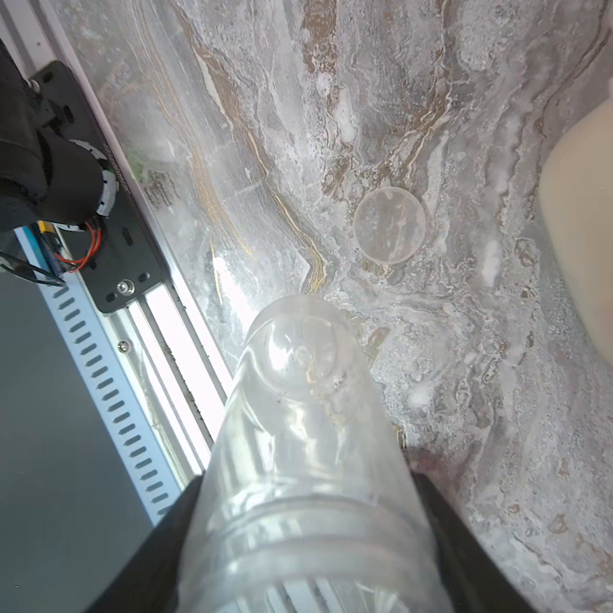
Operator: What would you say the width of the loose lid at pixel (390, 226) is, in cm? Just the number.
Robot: 5.6
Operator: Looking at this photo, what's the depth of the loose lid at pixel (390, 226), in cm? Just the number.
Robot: 27.2
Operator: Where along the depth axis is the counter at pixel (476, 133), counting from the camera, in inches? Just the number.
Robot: 10.2
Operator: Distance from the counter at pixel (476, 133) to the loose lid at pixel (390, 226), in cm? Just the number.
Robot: 8.9
